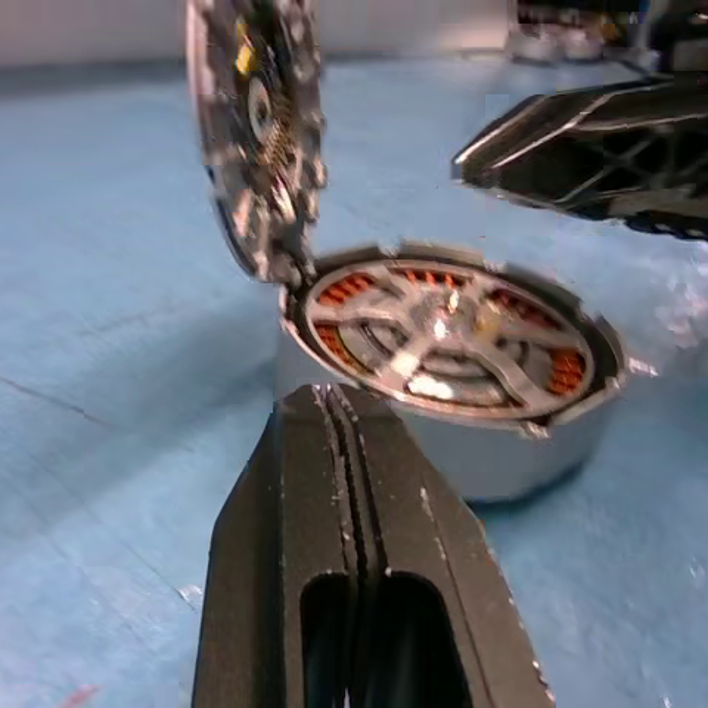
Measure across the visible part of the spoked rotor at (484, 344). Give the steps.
Actual size ≈ 7.9 cm
Opposite edges: (307, 319), (593, 360)
Apparent size = √((593 − 307)² + (360 − 319)²) = 289 px
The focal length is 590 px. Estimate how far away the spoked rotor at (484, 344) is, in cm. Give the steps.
Depth = focal length × actual size / apparent size = 590 × 7.9 / 289 = 16.1 cm
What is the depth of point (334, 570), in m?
0.061
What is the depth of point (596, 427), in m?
0.148
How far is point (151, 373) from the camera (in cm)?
18.6
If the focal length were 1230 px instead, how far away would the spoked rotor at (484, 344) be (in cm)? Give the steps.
Depth = focal length × actual size / apparent size = 1230 × 7.9 / 289 = 33.6 cm
